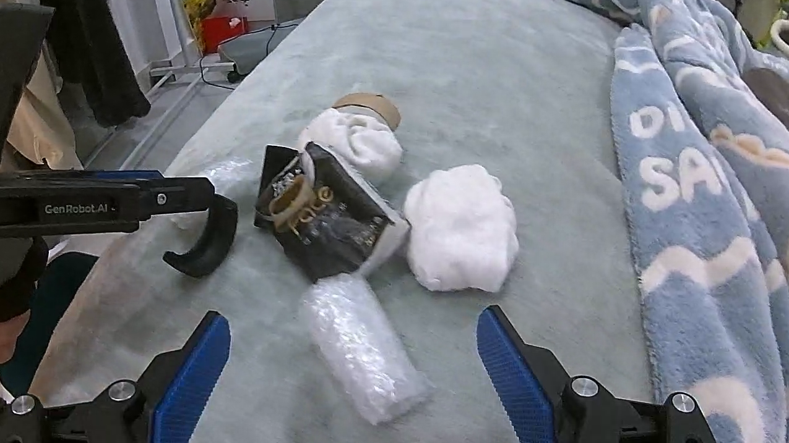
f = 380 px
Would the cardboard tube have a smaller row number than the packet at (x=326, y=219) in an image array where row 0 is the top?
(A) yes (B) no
A
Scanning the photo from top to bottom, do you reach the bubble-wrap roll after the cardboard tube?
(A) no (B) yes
B
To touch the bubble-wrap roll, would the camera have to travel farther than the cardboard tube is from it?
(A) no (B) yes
A
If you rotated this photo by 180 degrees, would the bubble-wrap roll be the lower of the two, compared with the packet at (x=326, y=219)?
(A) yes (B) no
B
